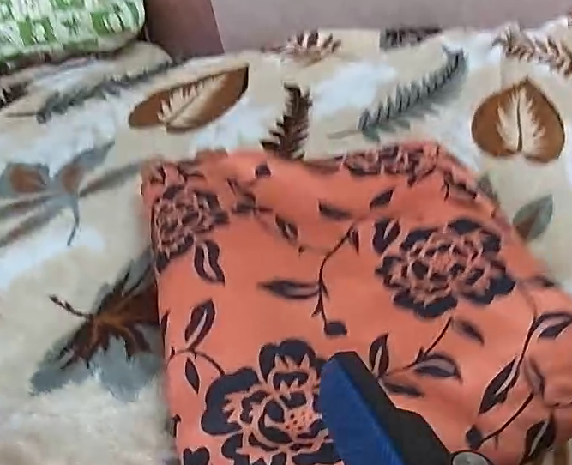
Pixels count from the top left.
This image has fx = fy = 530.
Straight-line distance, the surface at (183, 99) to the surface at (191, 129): 7.2 cm.
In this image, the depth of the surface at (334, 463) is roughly 21.3 cm.
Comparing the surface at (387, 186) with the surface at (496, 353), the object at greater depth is the surface at (387, 186).
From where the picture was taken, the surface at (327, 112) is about 53.5 cm away.
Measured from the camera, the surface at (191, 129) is 52.6 cm away.
